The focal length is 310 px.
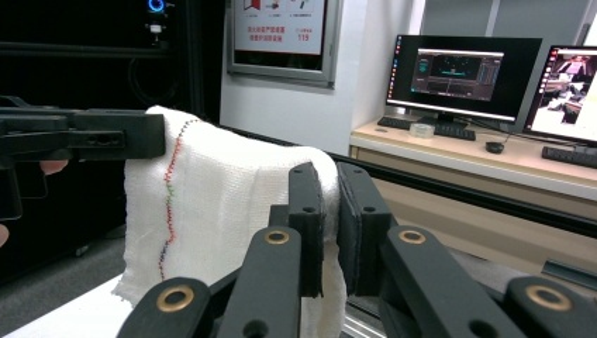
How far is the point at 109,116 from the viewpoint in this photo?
152mm

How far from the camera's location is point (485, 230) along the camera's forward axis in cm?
121.1

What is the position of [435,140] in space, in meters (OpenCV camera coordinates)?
(0.592, -0.122, 1.310)

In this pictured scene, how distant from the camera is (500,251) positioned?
1199 mm

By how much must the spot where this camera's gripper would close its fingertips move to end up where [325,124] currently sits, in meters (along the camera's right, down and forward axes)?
(0.121, -0.211, 1.309)

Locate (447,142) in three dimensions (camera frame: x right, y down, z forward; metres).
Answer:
(0.630, -0.109, 1.289)

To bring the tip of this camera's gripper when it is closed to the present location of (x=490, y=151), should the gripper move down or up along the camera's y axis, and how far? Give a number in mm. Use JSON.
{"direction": "up", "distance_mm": 74}

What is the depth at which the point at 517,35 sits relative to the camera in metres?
1.498

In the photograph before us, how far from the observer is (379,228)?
3.02 inches

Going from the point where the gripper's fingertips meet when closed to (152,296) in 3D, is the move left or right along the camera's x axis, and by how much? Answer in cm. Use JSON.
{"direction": "left", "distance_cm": 3.4}

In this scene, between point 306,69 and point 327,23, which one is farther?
point 306,69

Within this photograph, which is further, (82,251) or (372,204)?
(82,251)

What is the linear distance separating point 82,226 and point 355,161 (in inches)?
54.95

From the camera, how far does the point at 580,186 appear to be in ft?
3.178

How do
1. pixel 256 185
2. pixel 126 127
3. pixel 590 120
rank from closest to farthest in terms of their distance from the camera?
pixel 256 185 → pixel 126 127 → pixel 590 120

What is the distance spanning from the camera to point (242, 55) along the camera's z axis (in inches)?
61.89

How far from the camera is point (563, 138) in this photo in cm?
125.3

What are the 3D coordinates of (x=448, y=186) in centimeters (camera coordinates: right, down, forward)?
(44.7, 5.3, 90.6)

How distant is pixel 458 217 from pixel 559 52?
0.755 metres

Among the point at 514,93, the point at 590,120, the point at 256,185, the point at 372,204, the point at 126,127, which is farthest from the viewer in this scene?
the point at 514,93

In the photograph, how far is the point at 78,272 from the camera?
1.473 metres

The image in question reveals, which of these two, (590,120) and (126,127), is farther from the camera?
(590,120)

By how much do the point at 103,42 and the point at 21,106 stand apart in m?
1.316

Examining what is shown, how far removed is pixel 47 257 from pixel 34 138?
1.716m

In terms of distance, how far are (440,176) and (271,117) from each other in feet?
2.773

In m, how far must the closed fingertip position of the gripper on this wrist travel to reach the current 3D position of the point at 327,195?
0.015

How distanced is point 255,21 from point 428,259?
160.8cm
